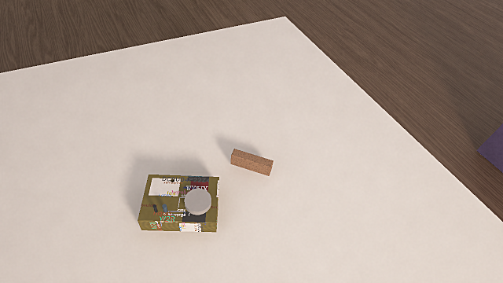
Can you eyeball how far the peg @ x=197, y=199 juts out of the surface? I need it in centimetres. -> Approx. 1.0 cm
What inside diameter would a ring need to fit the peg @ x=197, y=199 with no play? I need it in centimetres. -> Approx. 4.0 cm
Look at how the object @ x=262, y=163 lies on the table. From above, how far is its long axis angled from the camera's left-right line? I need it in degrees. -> Approx. 18°
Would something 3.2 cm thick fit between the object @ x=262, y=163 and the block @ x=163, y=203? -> Yes
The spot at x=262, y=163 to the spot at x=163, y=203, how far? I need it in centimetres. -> Approx. 17.7 cm
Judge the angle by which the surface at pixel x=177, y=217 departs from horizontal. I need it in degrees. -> Approx. 2°
